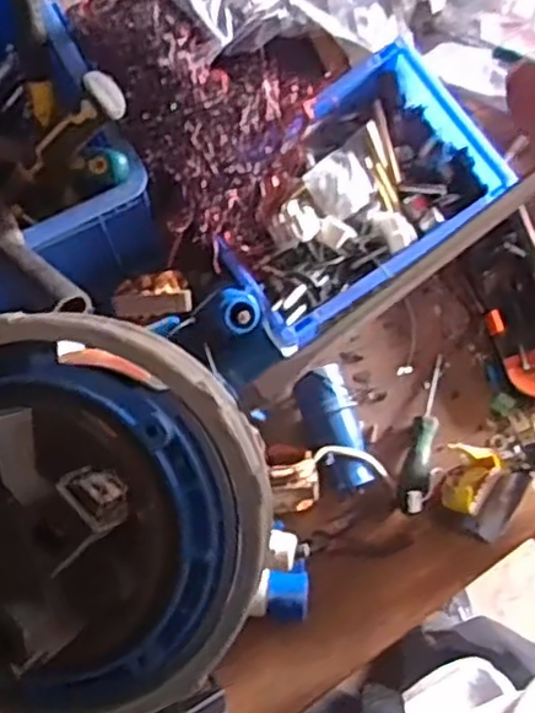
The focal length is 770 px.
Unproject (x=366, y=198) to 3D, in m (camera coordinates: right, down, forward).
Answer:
(0.109, -0.170, 0.869)

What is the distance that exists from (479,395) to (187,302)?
35.0 centimetres

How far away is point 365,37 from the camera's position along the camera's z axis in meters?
0.94

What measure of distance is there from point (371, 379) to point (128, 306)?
0.29 metres

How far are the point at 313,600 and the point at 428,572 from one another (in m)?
0.13

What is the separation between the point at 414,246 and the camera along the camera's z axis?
2.795ft

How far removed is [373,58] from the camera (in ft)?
2.94

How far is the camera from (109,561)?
18.6cm

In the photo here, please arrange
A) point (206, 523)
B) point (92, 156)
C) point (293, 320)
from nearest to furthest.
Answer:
point (206, 523)
point (92, 156)
point (293, 320)

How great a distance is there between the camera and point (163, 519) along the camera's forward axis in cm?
19.0

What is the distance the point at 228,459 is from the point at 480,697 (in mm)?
464

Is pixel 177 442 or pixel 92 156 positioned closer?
pixel 177 442

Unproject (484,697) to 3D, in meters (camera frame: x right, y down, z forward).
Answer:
(0.164, 0.258, 0.556)

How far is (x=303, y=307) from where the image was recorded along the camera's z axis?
0.83m

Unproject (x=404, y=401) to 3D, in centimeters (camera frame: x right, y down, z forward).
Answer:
(15.6, 5.4, 87.8)

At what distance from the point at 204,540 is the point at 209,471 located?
1.8 cm

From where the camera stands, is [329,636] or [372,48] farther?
[372,48]

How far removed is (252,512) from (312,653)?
0.70 metres

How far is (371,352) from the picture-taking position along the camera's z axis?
0.91 meters

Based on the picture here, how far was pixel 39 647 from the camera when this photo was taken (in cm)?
17.1

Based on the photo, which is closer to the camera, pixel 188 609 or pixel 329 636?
pixel 188 609

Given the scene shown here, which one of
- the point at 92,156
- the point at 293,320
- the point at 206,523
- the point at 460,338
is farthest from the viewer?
the point at 460,338

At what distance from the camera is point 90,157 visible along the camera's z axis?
746 millimetres
